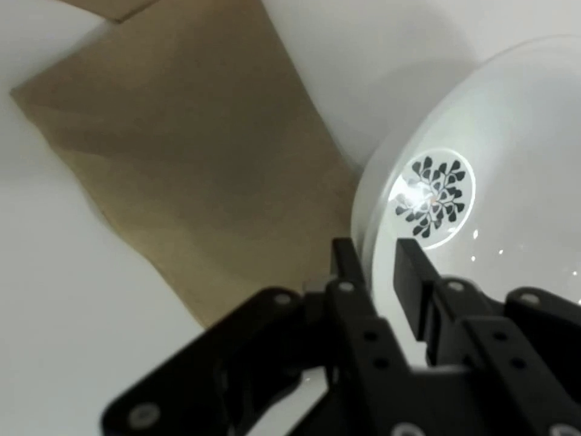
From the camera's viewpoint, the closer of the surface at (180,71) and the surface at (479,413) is the surface at (479,413).
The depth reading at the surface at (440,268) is 222 mm.
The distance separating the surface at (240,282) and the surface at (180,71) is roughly 101 mm.
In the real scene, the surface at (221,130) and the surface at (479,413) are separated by 146 mm, point to point.
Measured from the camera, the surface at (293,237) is 215 mm away.
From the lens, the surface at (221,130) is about 191 mm away.
